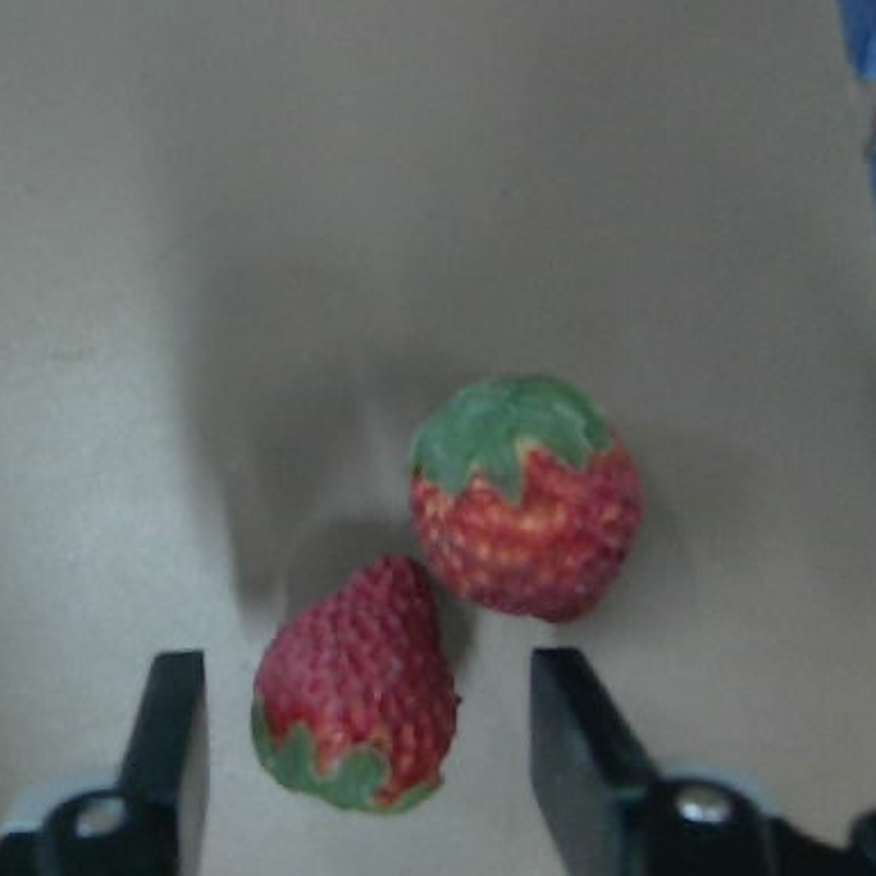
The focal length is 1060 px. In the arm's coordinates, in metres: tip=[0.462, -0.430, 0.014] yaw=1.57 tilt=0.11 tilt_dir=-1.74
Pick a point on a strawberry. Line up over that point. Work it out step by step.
Strawberry: pixel (357, 699)
Where the gripper would land: (366, 712)
Offset right in the image ~ 0.000 m
Offset up in the image ~ 0.009 m
Image right, in the arm's axes = (cos(yaw), sin(yaw)) = (cos(1.57), sin(1.57)) = (0.001, 1.000)
Image up, in the arm's axes = (-sin(yaw), cos(yaw)) = (-1.000, 0.001)
Move = offset right * image right + offset up * image up = 0.000 * (0.001, 1.000) + 0.009 * (-1.000, 0.001) = (-0.009, 0.000) m
Target = tip + move = (0.462, -0.430) + (-0.009, 0.000) = (0.453, -0.430) m
Distance to move = sqrt((-0.009)**2 + 0.000**2) = 0.009 m
Lined up before the move (within 0.02 m)? 0.009 < 0.02, so yes
